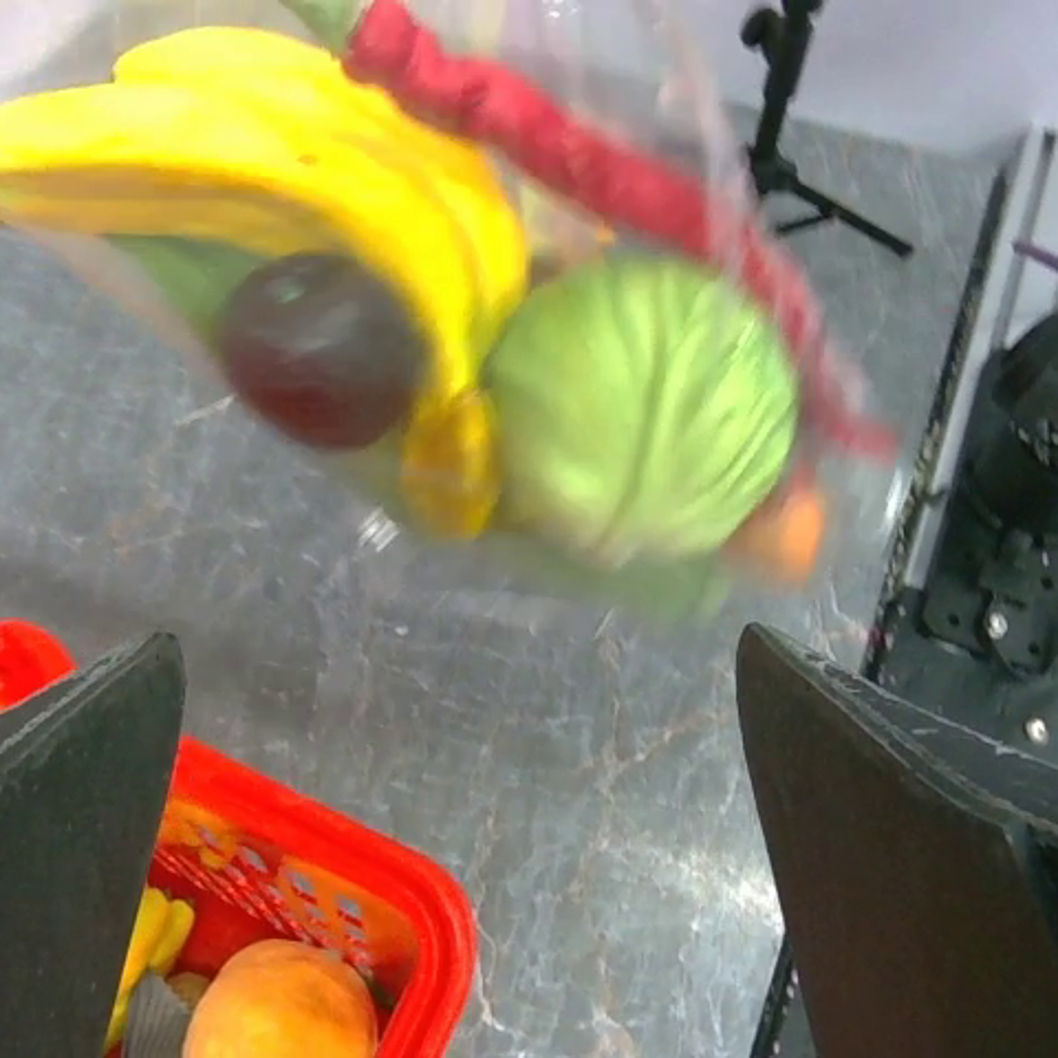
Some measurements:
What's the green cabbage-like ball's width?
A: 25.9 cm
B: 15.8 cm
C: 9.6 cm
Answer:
C: 9.6 cm
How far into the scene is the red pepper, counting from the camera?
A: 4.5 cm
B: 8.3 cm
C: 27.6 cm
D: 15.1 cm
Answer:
C: 27.6 cm
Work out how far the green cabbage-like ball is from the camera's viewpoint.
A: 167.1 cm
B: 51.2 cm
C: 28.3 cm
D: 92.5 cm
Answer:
C: 28.3 cm
